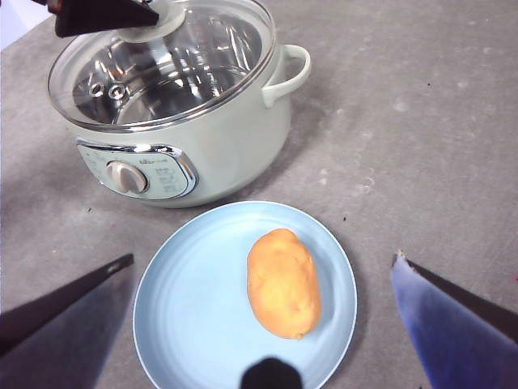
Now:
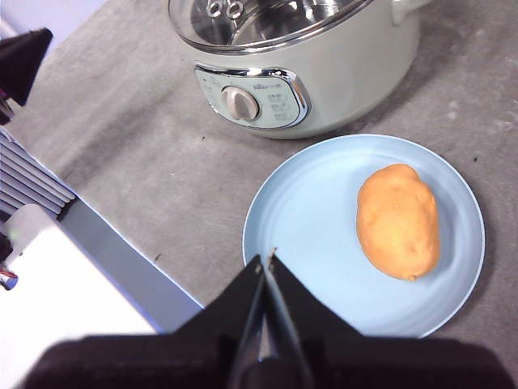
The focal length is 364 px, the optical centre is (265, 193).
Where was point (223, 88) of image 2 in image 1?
[108, 163]
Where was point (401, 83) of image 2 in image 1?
[281, 154]
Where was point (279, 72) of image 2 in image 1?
[165, 148]
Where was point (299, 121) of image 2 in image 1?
[188, 192]
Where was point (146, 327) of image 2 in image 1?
out of view
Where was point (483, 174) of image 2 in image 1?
[352, 232]
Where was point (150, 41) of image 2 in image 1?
[30, 110]
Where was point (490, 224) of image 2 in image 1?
[360, 276]
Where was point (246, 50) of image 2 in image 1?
[131, 129]
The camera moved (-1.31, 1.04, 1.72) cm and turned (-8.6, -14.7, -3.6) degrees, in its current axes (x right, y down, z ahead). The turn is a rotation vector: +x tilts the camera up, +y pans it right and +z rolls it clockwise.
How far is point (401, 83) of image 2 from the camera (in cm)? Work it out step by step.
Match in image 1: (281, 154)
Lens distortion: small
Corrected for the turn = (281, 154) rotated by (8.6, 14.7, 3.6) degrees = (384, 98)
Parallax in x = 384 - 401 = -17 px
Pixels from centre = 384 - 265 = 119 px
Depth = (focal length × move right - pixels from centre × move ahead) / parallax = (364 × (-1.31) - 119 × 1.72) / (-17) = (-476.84 - 204.68) / (-17) = -681.52 / (-17) = 40.1 cm
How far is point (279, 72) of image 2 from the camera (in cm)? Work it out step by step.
Match in image 1: (165, 148)
Lens distortion: small
Corrected for the turn = (165, 148) rotated by (8.6, 14.7, 3.6) degrees = (264, 90)
Parallax in y = 90 - 72 = 18 px
Pixels from centre = 90 - 193 = -103 px
Depth = (focal length × move down - pixels from centre × move ahead) / parallax = (364 × 1.04 - (-103) × 1.72) / 18 = (378.56 - (-177.16)) / 18 = 555.72 / 18 = 30.9 cm
